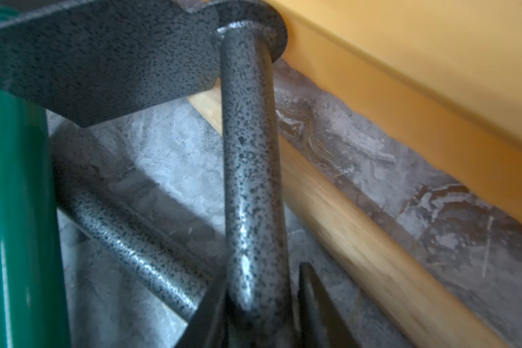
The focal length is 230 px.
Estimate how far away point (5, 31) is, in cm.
8.2
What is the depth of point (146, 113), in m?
0.169
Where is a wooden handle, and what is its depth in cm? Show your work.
Pixel: (361, 236)
Edges: (359, 285), (397, 244)
Apparent size = √((397 - 359)² + (285 - 244)²) = 56 px
Physical size ≈ 2.3 cm
Distance = focal length · physical size / apparent size = 230 · 2.3 / 56 = 9.4 cm
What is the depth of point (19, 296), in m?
0.101
